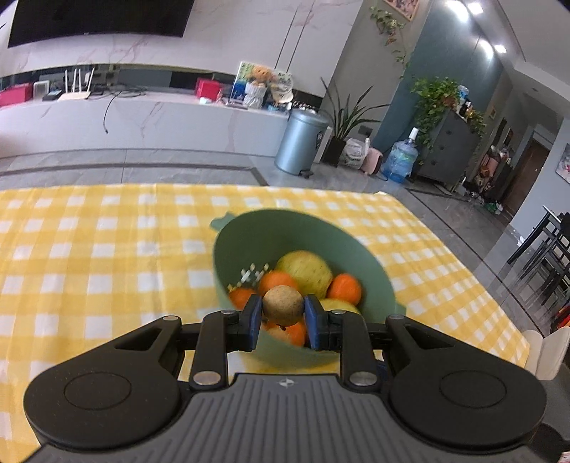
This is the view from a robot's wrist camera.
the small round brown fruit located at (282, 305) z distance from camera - 5.7 inches
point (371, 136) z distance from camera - 94.2 inches
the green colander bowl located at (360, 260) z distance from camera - 12.7 inches
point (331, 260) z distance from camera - 13.6 inches
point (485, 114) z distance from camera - 113.2 inches
